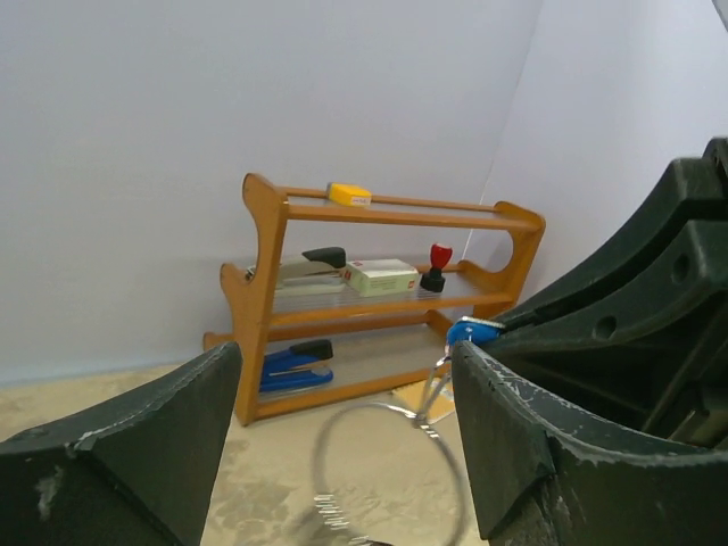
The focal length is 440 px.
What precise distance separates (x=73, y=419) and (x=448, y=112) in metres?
0.80

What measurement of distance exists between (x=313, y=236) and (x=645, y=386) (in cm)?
61.4

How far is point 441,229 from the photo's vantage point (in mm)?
895

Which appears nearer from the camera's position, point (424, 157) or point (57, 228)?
point (57, 228)

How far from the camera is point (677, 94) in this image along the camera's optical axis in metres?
0.64

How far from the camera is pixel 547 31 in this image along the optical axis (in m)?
0.80

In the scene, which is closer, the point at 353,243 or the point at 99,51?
the point at 99,51

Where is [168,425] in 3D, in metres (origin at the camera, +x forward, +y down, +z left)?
(0.094, 0.032, 0.043)

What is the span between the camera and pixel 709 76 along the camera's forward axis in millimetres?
605

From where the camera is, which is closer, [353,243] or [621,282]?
[621,282]

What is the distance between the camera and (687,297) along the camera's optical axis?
112mm

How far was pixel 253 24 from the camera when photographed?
1.838 ft

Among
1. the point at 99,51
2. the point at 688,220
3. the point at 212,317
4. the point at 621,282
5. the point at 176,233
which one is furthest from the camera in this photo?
the point at 212,317

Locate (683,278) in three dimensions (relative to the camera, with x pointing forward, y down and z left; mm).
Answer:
(117, 0, -84)

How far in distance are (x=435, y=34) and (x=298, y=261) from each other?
438mm

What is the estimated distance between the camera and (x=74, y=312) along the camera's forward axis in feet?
1.90

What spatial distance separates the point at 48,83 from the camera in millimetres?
474

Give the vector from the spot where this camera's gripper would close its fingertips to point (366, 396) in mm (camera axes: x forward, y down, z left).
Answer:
(535, 159, -4)

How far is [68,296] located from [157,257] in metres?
0.12

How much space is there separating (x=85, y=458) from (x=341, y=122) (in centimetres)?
67.4

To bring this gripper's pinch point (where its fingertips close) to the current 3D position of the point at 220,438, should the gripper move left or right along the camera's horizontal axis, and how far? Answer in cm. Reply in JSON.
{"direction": "left", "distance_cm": 3.5}

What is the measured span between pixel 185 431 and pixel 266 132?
586 millimetres

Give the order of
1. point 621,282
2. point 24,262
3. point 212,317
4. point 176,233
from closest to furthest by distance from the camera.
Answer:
point 621,282, point 24,262, point 176,233, point 212,317

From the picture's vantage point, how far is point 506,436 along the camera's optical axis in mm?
92

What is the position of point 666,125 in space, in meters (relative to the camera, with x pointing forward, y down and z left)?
(0.648, -0.224, -0.439)

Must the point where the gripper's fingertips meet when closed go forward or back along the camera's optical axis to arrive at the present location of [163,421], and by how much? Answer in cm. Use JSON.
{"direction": "back", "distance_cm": 5.7}

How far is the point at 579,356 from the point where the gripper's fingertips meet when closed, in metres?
0.09
